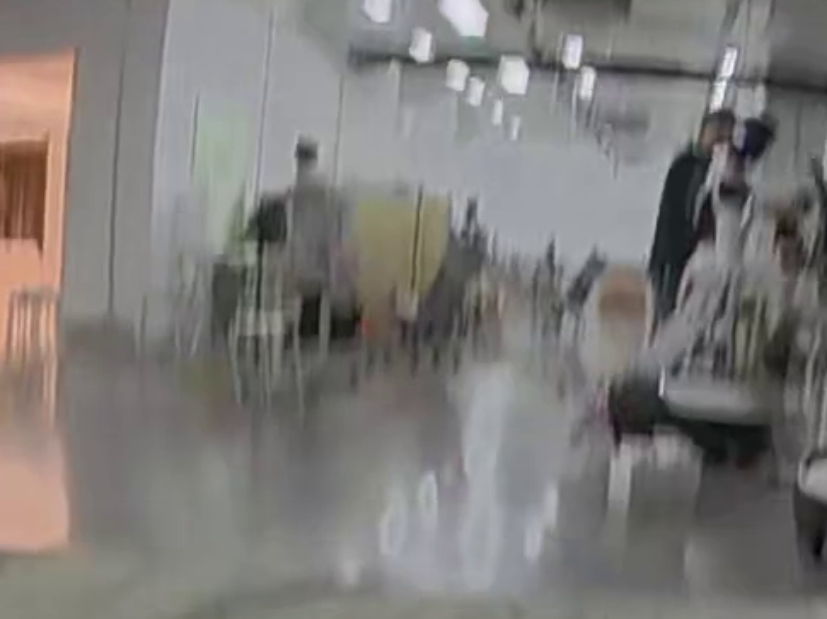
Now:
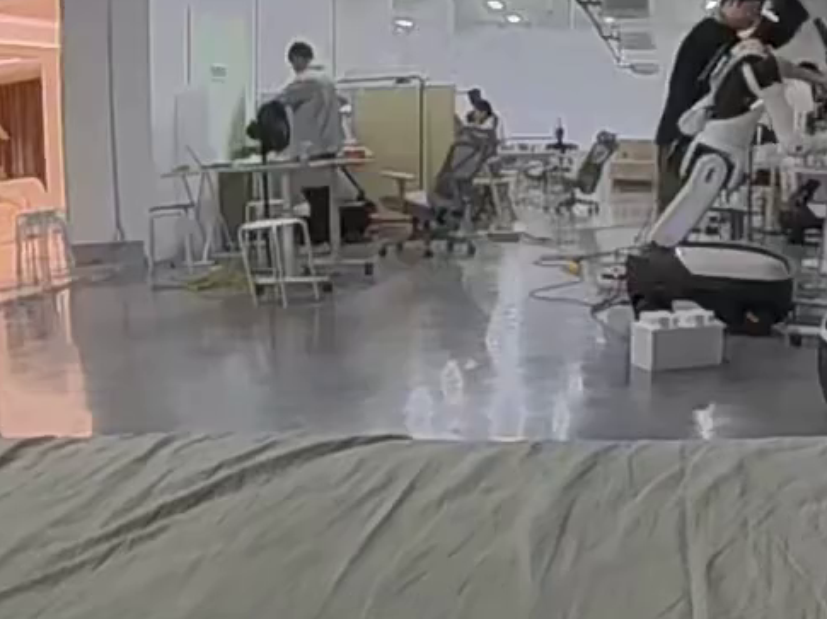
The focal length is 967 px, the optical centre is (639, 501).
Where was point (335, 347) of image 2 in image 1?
[315, 452]
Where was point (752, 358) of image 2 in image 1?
[729, 497]
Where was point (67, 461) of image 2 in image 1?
[53, 575]
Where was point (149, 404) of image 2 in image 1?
[126, 494]
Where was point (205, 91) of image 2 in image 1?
[207, 180]
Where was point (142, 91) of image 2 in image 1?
[145, 173]
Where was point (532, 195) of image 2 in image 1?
[520, 310]
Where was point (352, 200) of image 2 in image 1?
[343, 305]
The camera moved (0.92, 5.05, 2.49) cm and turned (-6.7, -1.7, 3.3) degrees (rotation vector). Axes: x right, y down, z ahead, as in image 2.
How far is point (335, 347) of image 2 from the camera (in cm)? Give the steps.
In image 1: (315, 452)
Lens distortion: too large to triangulate
Depth by eye: about 412.0 cm
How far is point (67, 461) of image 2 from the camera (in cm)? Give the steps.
In image 1: (53, 575)
Lens distortion: too large to triangulate
Depth by eye: about 94.3 cm
